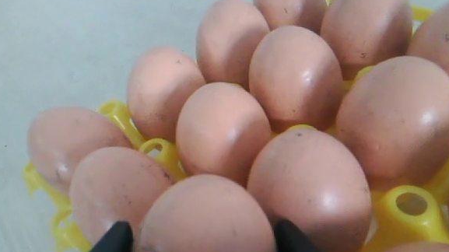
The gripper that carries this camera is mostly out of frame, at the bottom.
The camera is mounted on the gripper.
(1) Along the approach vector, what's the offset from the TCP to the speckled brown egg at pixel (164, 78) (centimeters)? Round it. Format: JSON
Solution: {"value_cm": 8}
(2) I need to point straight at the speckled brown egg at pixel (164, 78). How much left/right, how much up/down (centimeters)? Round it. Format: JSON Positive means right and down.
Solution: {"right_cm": -2, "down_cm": -4}
